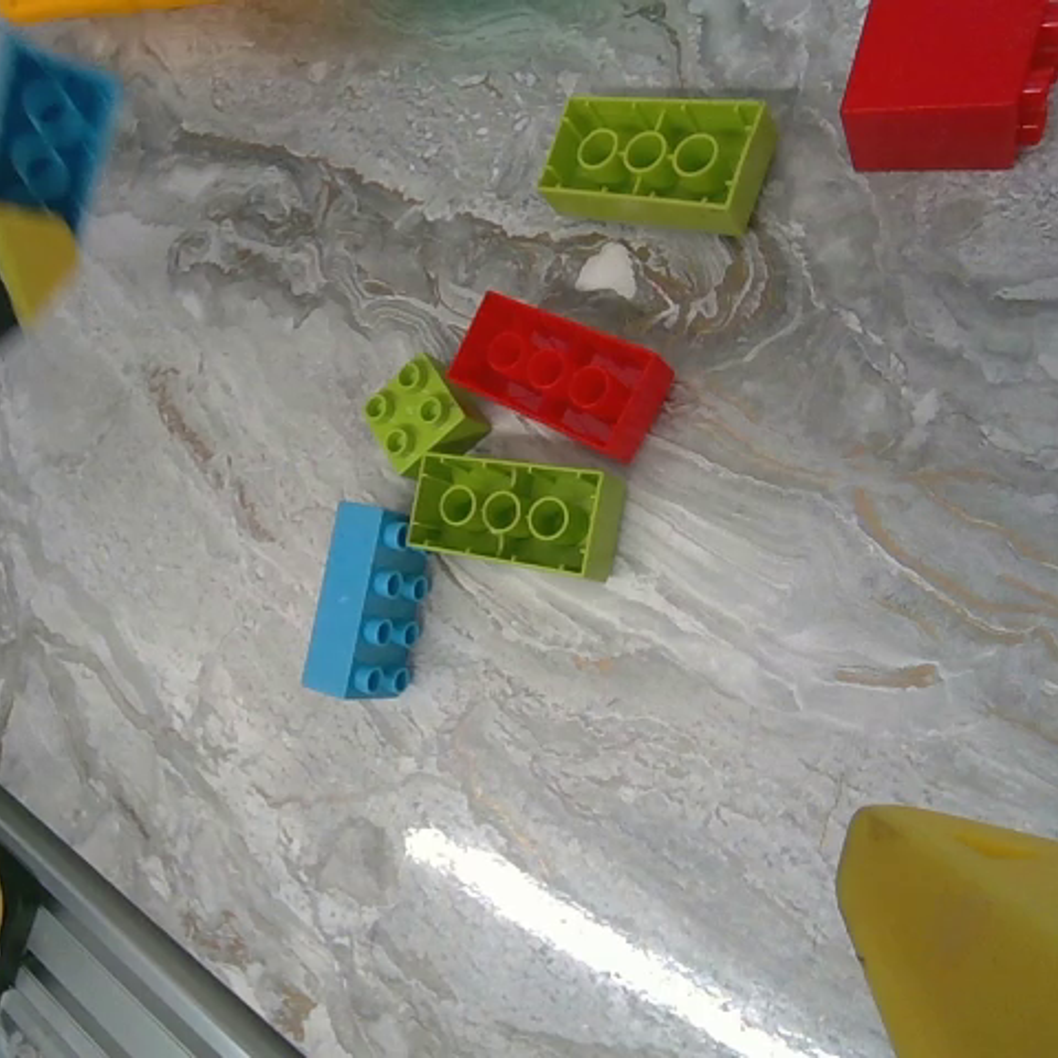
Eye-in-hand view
the lime green brick at (666, 164) camera range:
25.6 centimeters
max dimension of the lime green brick at (666, 164):
6.7 centimeters
the lime green brick at (666, 164) est. width:
3.6 centimeters
